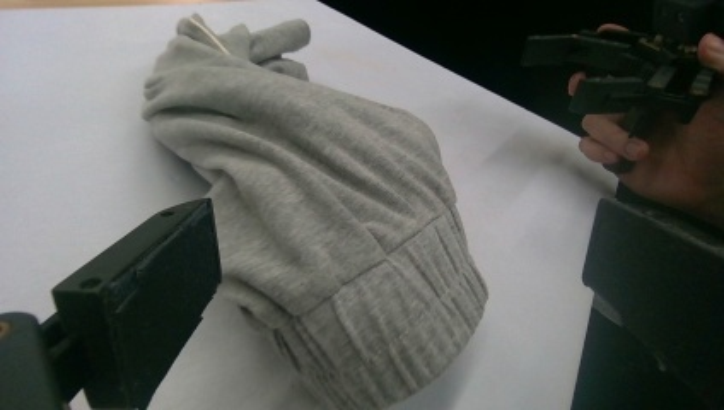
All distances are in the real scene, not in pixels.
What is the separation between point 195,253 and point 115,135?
0.692ft

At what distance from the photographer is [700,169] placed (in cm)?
29.6

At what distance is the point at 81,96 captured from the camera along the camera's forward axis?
25.8 cm

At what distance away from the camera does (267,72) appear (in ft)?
0.575

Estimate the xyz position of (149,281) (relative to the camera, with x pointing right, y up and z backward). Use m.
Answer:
(-0.037, -0.013, -0.064)

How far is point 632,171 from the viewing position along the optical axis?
33.3cm

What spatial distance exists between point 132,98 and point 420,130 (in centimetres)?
22.3

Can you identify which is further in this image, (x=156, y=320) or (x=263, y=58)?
(x=263, y=58)

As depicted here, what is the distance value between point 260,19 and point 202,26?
239 millimetres

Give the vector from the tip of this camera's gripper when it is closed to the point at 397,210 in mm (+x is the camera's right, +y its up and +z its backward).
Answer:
(4, 0, -34)

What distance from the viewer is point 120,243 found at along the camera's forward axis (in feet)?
0.223

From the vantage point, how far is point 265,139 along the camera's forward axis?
0.151 metres

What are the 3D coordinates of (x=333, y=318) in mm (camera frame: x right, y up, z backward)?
(-9, -37, -120)

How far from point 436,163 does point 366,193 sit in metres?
0.047

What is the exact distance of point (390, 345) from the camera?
0.394 ft

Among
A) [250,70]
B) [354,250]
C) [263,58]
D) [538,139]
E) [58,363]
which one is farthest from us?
[538,139]

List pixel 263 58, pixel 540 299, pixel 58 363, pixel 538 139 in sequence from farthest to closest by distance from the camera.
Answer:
pixel 538 139, pixel 263 58, pixel 540 299, pixel 58 363

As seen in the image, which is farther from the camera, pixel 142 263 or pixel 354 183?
pixel 354 183

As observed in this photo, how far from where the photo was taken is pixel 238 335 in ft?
0.546

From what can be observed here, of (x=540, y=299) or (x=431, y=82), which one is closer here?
(x=540, y=299)

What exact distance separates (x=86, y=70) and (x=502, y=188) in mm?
347

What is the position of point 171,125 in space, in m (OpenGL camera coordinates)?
(-0.096, 0.040, -0.186)

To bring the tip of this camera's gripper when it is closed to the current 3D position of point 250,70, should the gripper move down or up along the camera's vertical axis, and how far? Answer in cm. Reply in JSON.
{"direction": "up", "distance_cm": 6.5}

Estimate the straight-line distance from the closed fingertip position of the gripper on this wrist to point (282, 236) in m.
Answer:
0.042

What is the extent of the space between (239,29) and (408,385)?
276 millimetres

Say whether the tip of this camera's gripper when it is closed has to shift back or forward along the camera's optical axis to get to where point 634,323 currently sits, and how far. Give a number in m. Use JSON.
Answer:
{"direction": "back", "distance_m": 0.032}

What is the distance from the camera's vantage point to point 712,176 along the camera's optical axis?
29.3 centimetres
